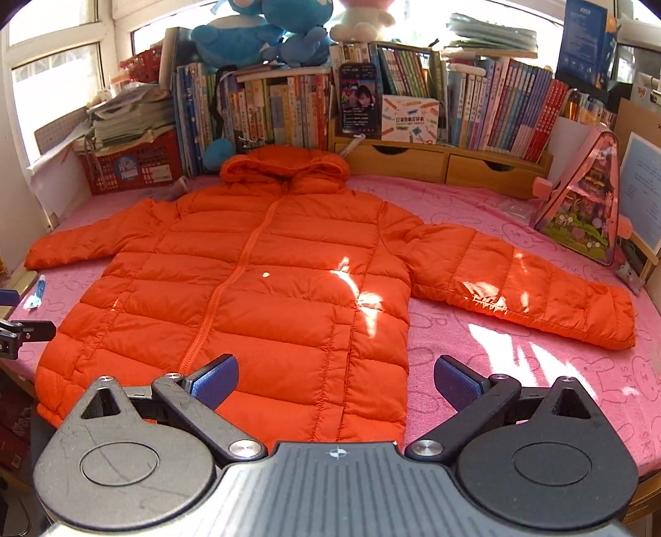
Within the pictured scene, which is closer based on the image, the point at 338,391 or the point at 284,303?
the point at 338,391

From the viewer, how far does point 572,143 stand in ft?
1.449

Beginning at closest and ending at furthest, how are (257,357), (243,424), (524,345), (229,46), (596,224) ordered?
(243,424) → (257,357) → (524,345) → (596,224) → (229,46)

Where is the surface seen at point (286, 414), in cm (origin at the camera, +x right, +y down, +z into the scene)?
(-4.2, 10.7, 23.8)

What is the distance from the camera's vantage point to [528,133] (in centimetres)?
53.3

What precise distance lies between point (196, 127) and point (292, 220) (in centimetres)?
39.5

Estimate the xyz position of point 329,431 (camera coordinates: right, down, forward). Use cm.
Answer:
(-0.7, 11.8, 22.8)

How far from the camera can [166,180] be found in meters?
0.660

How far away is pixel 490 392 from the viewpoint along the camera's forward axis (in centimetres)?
7.9

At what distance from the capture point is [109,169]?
2.108ft

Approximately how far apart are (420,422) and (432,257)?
8.20 inches

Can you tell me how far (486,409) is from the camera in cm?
7.0

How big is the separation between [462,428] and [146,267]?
0.439 metres

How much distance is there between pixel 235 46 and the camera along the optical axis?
47.9cm

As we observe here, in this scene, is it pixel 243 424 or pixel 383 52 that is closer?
pixel 243 424

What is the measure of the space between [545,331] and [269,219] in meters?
0.416

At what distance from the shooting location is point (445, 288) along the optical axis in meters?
0.354

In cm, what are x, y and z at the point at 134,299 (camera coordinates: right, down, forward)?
(-25.7, 1.9, 33.1)

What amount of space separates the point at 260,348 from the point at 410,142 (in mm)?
508

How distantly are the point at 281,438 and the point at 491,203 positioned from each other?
22.67 inches

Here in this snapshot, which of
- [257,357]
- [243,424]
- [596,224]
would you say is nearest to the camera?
[243,424]

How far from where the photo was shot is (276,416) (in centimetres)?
23.6
